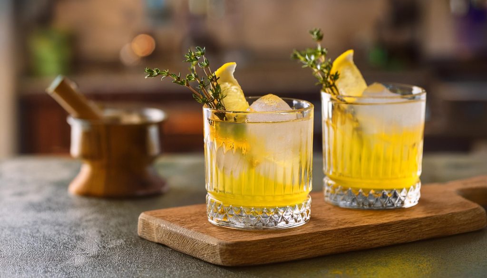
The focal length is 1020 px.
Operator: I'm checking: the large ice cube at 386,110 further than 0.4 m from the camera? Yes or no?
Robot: Yes
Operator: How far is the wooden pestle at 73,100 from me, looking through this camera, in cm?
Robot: 94.9
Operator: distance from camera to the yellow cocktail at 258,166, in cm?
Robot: 78.2
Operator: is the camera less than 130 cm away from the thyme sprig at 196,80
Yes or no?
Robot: Yes
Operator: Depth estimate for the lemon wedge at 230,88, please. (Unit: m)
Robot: 0.792
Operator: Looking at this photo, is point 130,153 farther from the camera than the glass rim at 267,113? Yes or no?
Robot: Yes
